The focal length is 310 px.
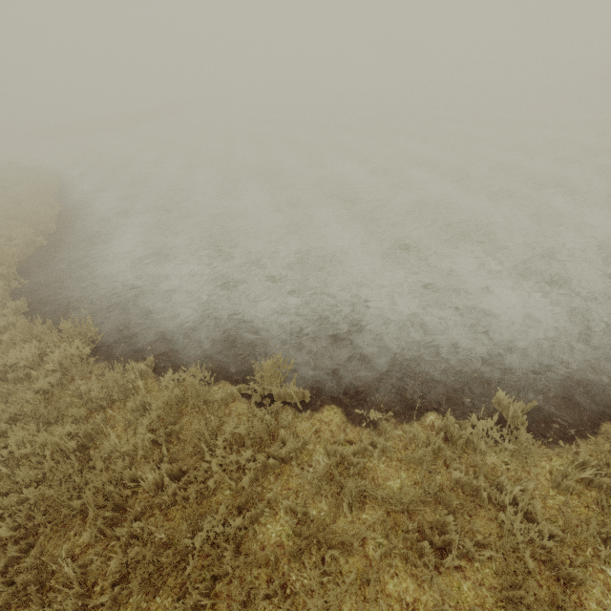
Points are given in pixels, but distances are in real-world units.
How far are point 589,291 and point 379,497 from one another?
20.2 ft

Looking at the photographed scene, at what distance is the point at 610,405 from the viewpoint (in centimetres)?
414

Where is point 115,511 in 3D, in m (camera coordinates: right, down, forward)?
(-2.24, 2.43, 3.61)

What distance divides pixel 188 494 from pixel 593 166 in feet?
55.4

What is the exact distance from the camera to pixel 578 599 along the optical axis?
274 centimetres

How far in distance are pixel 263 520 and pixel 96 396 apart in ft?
10.8

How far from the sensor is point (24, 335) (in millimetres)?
5898

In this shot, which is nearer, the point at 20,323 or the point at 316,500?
the point at 316,500

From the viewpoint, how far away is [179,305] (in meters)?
7.09

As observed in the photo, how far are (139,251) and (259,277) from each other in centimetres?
451

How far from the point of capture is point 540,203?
9734 mm

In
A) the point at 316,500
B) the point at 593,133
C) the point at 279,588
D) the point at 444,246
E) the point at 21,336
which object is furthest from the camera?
the point at 593,133

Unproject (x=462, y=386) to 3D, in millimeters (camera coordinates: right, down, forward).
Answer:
(2374, 1219, 4617)

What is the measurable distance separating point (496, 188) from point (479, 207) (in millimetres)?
2030

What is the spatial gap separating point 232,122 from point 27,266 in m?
31.1

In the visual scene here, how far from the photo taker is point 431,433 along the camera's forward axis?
4.05 meters

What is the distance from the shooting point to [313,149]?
19.3 metres

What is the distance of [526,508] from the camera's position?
9.93 feet

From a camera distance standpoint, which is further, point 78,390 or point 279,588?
point 78,390

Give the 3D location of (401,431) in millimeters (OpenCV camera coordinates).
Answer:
(1289, 1700, 4105)

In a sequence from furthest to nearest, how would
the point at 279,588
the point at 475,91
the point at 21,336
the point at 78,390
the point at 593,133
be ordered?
1. the point at 475,91
2. the point at 593,133
3. the point at 21,336
4. the point at 78,390
5. the point at 279,588
